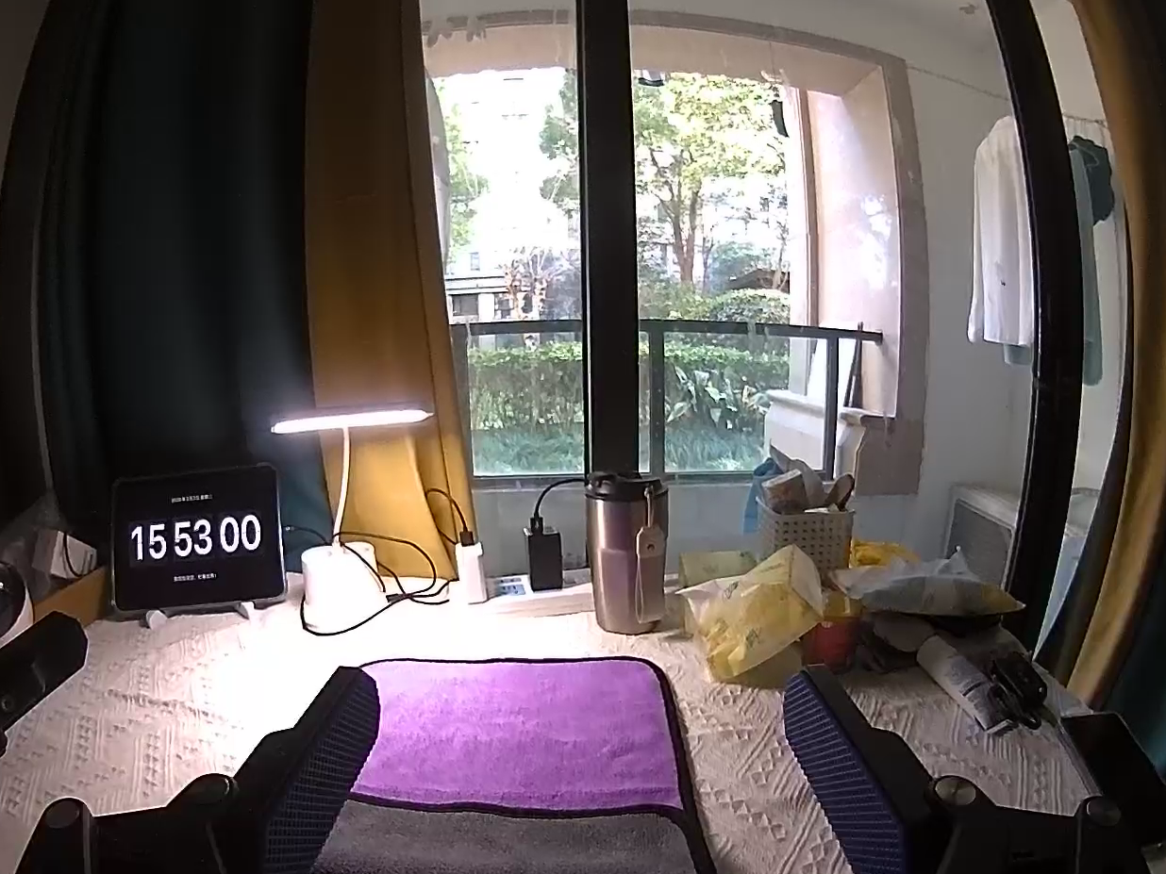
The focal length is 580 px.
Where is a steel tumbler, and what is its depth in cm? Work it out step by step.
Pixel: (627, 553)
Endpoints: (627, 474), (627, 634)
Apparent size = 634 - 474 = 160 px
True size ≈ 17.0 cm
Distance = focal length * true size / apparent size = 580 * 17.0 / 160 = 61.6 cm
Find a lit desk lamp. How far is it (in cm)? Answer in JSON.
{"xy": [342, 581], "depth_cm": 64.2}
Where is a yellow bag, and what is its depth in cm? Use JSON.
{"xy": [755, 615], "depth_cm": 47.5}
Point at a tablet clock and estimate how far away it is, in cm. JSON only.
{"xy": [195, 539], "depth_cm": 62.6}
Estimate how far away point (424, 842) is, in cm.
31.0
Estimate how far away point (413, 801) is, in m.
0.350
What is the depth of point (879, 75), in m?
1.702
